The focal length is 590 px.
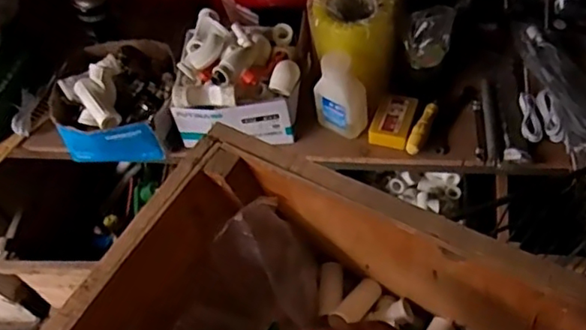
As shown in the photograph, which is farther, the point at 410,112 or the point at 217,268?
the point at 410,112

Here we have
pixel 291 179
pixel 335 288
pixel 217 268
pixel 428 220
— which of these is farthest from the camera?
pixel 335 288

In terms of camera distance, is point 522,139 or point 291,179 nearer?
point 291,179

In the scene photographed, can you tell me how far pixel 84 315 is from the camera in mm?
420

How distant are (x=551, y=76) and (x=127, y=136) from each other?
0.753m

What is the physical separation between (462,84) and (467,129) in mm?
112

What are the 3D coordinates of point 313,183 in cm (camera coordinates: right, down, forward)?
(1.5, 1.3, 42.2)

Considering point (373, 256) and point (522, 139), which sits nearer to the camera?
point (373, 256)

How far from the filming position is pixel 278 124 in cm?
101.5

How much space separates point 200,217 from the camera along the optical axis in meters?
0.468

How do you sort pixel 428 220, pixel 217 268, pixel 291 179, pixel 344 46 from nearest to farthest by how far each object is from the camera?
pixel 428 220 → pixel 291 179 → pixel 217 268 → pixel 344 46

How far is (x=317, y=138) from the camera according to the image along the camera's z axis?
1.060 m

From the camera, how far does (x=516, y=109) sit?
1.030 metres

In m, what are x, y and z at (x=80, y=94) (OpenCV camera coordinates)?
(-0.347, -0.115, 1.018)

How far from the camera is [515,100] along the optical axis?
1044mm

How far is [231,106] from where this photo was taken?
0.988 m

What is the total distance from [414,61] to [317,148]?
0.746ft

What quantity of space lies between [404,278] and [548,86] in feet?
2.373

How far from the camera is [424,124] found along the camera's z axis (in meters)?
1.024

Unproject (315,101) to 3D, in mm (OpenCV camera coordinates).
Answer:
(40, -110, 1044)

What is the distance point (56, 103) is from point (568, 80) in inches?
35.56

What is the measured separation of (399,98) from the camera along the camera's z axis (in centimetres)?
105.5

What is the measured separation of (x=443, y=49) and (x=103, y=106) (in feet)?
1.874
